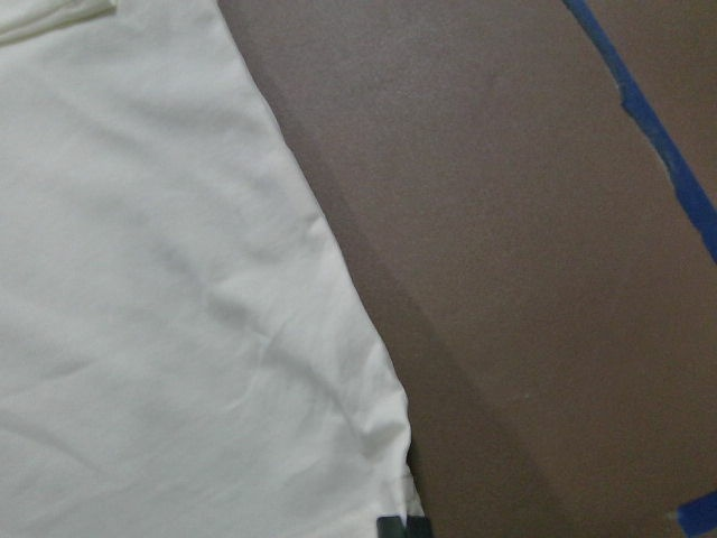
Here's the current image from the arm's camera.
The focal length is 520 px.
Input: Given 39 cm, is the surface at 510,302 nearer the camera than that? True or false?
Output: True
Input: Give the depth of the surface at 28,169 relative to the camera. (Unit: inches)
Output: 9.0 in from the camera.
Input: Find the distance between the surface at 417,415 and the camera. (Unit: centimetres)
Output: I'd estimate 18.9 cm.
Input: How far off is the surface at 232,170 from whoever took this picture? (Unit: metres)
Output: The surface at 232,170 sits about 0.215 m away.
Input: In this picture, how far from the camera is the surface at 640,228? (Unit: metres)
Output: About 0.195 m.
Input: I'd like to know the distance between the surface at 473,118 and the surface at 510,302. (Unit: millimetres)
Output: 77 mm or so.
